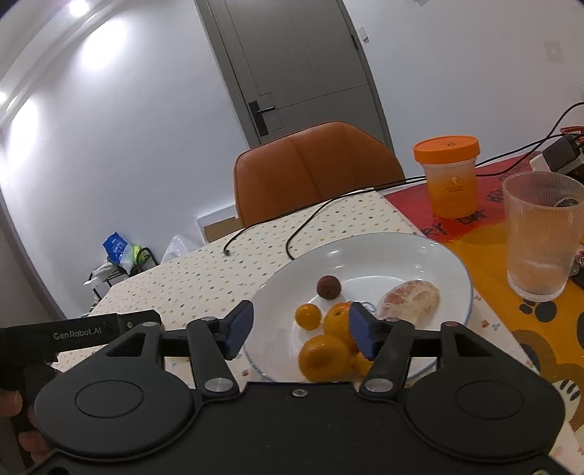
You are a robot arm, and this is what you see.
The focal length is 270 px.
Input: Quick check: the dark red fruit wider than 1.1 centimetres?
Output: Yes.
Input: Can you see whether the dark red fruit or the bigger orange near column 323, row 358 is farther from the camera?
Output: The dark red fruit.
